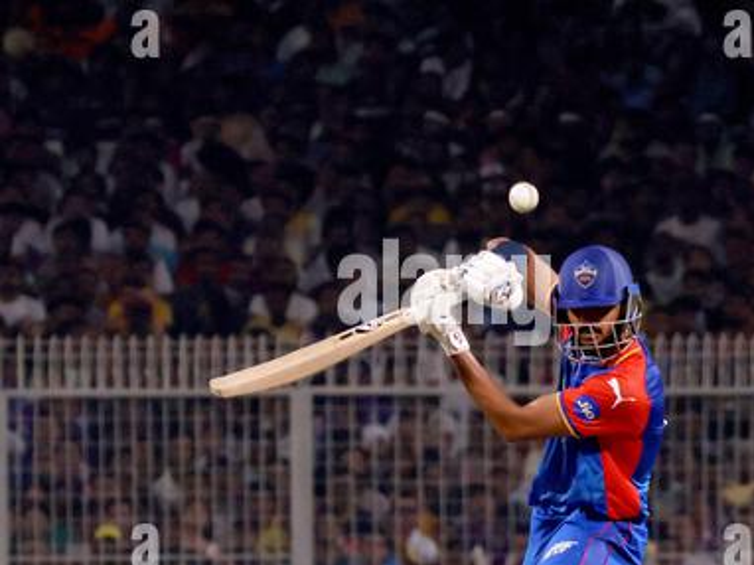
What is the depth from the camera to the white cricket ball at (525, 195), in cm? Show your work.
Edge pixels: (523, 181), (523, 214)
Physical size parallel to the image plane ≈ 13.0 cm
Size in pixels = 214 − 181 = 33 px
Focal length ≈ 2370 px
Distance = focal length × physical size / size in pixels = 2370 × 13.0 / 33 = 933.6 cm
